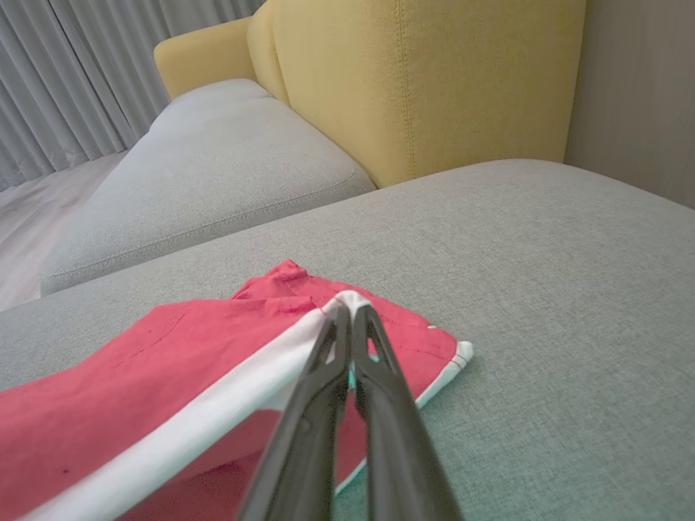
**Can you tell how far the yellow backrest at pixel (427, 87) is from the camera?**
It's 49.5 cm away.

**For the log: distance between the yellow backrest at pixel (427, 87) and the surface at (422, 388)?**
Just about 44.4 cm.

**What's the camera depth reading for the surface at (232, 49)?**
I'd estimate 243.9 cm.

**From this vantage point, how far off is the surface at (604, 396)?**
15.9 cm from the camera.

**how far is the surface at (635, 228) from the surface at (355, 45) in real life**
Roughly 47.5 cm.

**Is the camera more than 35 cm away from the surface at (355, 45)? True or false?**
true

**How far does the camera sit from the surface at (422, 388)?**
The camera is 16.9 cm from the surface at (422, 388).

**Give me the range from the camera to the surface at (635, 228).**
It's roughly 26.8 cm from the lens.

